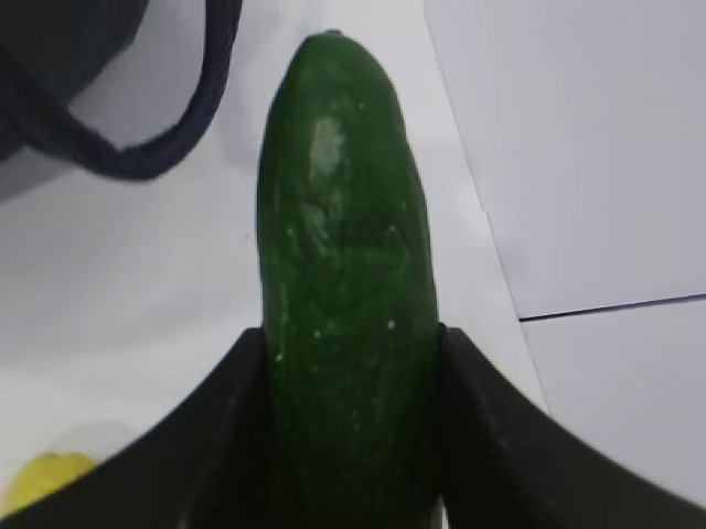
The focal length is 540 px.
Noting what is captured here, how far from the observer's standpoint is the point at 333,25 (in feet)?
1.318

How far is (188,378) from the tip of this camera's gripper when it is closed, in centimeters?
19.3

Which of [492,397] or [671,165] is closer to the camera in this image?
[492,397]

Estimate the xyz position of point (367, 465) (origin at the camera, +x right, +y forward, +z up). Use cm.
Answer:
(0.2, 9.2, -3.7)

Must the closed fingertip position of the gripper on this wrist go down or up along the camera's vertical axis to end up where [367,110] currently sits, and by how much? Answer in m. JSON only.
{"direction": "up", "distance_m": 0.049}

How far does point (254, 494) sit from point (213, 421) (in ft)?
0.070

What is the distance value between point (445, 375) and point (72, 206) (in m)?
0.243

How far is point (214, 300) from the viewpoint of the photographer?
1.000 ft

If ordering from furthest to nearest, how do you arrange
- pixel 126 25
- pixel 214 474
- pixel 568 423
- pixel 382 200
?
pixel 568 423
pixel 126 25
pixel 382 200
pixel 214 474

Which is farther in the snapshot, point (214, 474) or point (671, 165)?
point (671, 165)

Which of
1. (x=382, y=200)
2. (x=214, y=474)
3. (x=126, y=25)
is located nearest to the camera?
(x=214, y=474)

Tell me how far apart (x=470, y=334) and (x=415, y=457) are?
1.040 ft

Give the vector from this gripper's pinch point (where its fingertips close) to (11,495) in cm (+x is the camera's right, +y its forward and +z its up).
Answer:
(-13.7, 9.7, -7.6)

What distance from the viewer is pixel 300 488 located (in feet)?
0.309

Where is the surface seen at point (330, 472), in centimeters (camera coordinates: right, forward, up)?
(-0.4, 9.2, -3.9)

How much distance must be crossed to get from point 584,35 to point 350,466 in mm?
450

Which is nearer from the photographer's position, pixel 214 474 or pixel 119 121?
pixel 214 474

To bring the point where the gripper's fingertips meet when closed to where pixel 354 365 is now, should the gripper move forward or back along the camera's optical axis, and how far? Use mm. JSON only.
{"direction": "back", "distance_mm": 30}

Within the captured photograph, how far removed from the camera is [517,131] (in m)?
0.418

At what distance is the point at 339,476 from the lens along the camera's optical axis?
92 mm

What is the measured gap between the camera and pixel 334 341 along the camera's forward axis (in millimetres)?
91

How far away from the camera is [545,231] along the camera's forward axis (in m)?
0.429

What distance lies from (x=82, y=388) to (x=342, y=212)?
0.740 feet

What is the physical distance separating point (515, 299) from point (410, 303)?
356mm

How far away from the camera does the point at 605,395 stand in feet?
1.441

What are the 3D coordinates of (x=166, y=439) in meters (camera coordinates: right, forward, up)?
(-0.026, 0.075, -0.027)

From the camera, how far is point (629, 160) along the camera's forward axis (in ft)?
1.500
